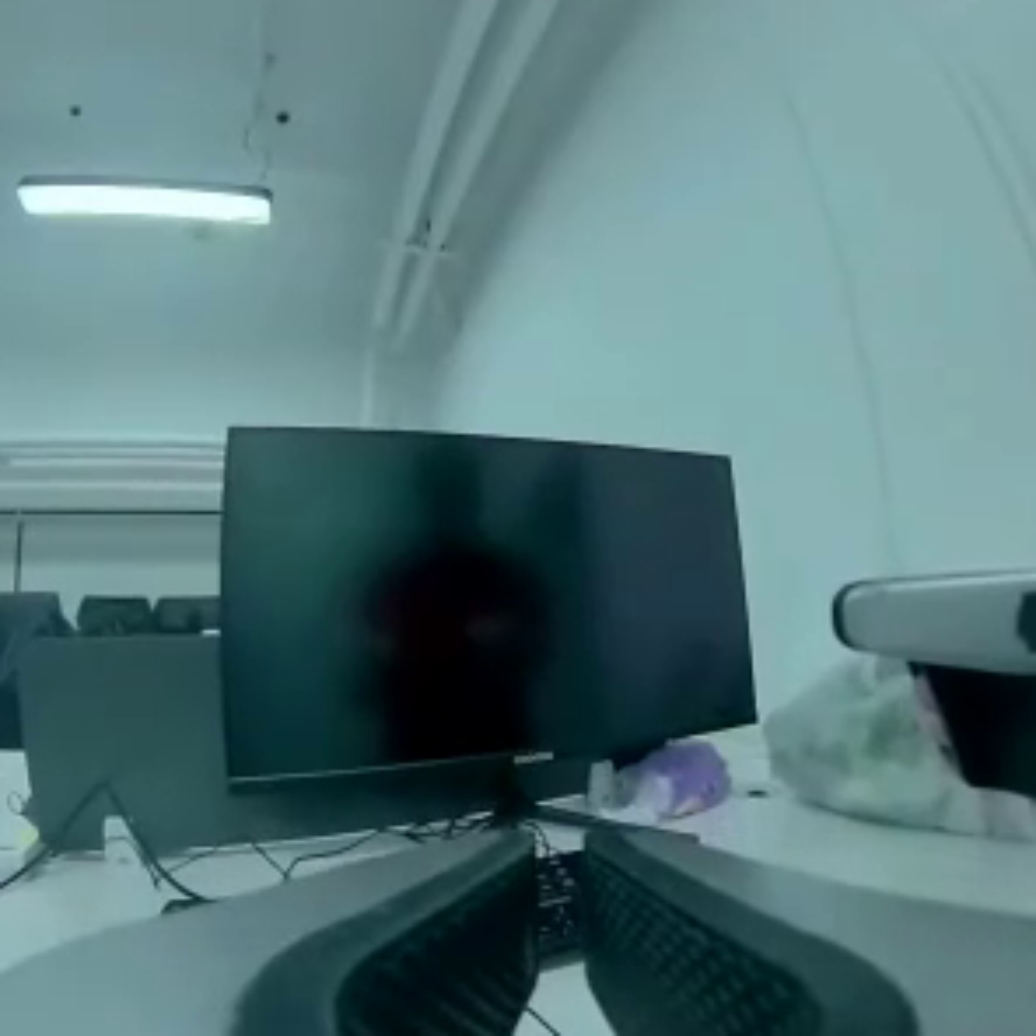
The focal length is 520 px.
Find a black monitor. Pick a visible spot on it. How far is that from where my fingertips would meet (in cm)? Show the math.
Where the fingertips would meet: at (595, 805), depth ≈ 11.0 cm
Black monitor: at (432, 596), depth ≈ 54.1 cm
Ahead = object depth - fingertip depth = 54.1 - 11.0 = 43.1 cm
Right of the fingertips ≈ -14.1 cm
Down from the fingertips ≈ -1.8 cm
Distance = √(ahead² + right² + down²) = √(43.1² + (-14.1)² + (-1.8)²) = 45.4 cm
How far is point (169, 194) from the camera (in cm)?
170.3
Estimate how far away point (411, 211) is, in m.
2.101
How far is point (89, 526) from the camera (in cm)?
301.3
